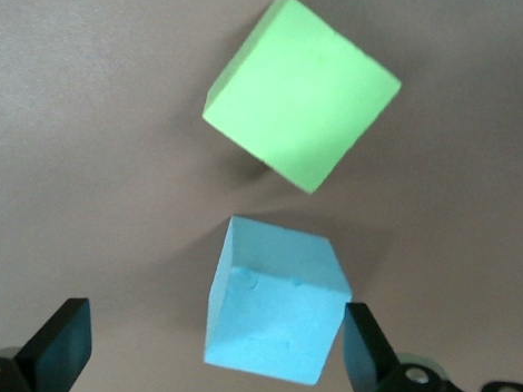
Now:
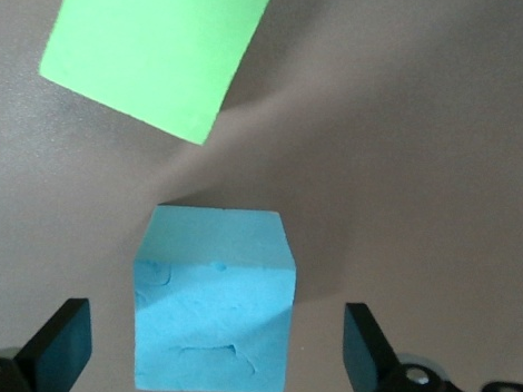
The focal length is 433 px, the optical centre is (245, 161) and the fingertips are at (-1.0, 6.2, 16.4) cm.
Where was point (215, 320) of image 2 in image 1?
[281, 321]
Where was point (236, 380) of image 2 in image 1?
[283, 368]
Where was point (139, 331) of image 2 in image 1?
[221, 318]
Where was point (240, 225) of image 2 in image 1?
[301, 246]
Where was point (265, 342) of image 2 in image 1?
[314, 344]
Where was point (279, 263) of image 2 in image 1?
[339, 287]
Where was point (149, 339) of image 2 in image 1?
[227, 325]
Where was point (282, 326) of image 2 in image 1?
[329, 335]
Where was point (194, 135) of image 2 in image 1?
[307, 184]
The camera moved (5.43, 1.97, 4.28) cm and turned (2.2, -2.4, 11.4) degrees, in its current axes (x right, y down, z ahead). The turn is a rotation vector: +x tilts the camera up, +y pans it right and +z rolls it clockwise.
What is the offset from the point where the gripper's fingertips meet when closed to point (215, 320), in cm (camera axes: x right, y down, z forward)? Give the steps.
In image 1: (281, 321)
Lens distortion: small
Without the rotation = (281, 321) rotated by (-2.2, 2.4, -11.4) degrees = (333, 329)
Disparity in x = 333 - 215 = 118 px
Pixels from centre = 333 - 245 = 88 px
Depth = (focal length * move right - pixels from centre * move ahead) / disparity = (433 * 5.43 - 88 * 4.28) / 118 = (2351.19 - 376.64) / 118 = 1974.55 / 118 = 16.7 cm
Right of the camera = (x - centre x) * depth / focal length = (215 - 245) * 16.7 / 433 = -1.2 cm
Down from the camera = (y - centre y) * depth / focal length = (320 - 161) * 16.7 / 433 = 6.1 cm
Offset = (right, down, depth) - fingertips = (-1.2, 6.1, 16.7) - (-1.0, 6.2, 16.4) = (-0.2, -0.1, 0.3) cm
Between the fingers? yes
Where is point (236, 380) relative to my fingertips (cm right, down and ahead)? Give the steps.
In image 1: (283, 368)
Lens distortion: small
Without the rotation = (283, 368) rotated by (-2.2, 2.4, -11.4) degrees = (345, 376)
Disparity in x = 345 - 236 = 109 px
Pixels from centre = 345 - 245 = 100 px
Depth = (focal length * move right - pixels from centre * move ahead) / disparity = (433 * 5.43 - 100 * 4.28) / 109 = (2351.19 - 428) / 109 = 1923.19 / 109 = 17.6 cm
Right of the camera = (x - centre x) * depth / focal length = (236 - 245) * 17.6 / 433 = -0.4 cm
Down from the camera = (y - centre y) * depth / focal length = (380 - 161) * 17.6 / 433 = 8.9 cm
Offset = (right, down, depth) - fingertips = (-0.4, 8.9, 17.6) - (-1.0, 6.2, 16.4) = (0.6, 2.7, 1.2) cm
Between the fingers? no
